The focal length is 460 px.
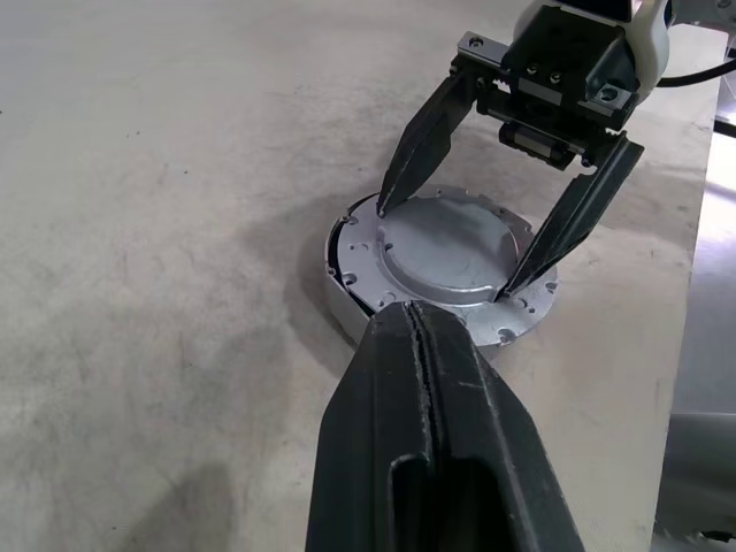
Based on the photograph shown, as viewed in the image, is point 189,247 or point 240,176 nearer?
point 189,247

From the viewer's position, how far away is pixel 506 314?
17.5cm

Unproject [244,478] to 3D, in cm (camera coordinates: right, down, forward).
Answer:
(-4.0, 6.6, 14.9)

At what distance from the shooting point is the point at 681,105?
1.208 ft

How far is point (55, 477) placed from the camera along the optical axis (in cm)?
14.4

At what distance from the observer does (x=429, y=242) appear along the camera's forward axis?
184 mm

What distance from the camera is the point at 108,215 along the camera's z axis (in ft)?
0.732

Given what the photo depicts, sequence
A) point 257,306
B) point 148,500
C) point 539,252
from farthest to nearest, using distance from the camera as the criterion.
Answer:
point 257,306
point 539,252
point 148,500

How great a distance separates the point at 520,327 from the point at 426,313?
9.7 cm

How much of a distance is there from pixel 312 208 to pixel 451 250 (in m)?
0.089

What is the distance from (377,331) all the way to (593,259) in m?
0.192

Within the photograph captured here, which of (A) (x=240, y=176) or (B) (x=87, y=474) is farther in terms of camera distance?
(A) (x=240, y=176)

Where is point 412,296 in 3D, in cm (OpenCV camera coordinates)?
(1.7, 0.7, 17.2)

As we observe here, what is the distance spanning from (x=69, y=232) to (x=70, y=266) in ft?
0.073

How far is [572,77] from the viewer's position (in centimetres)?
16.1

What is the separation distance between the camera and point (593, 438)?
0.167 metres

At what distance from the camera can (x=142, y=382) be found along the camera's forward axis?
0.168 m

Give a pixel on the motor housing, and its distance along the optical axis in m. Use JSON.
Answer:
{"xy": [344, 301], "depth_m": 0.177}
